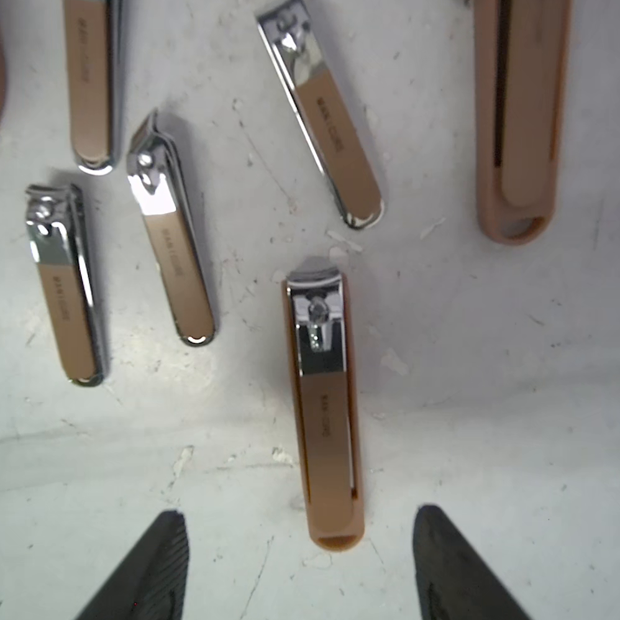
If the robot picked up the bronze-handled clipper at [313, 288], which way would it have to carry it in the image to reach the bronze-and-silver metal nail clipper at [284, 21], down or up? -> up
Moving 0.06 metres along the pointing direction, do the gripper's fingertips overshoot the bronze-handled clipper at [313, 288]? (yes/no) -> yes
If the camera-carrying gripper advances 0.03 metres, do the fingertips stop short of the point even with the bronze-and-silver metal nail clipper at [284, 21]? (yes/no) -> yes
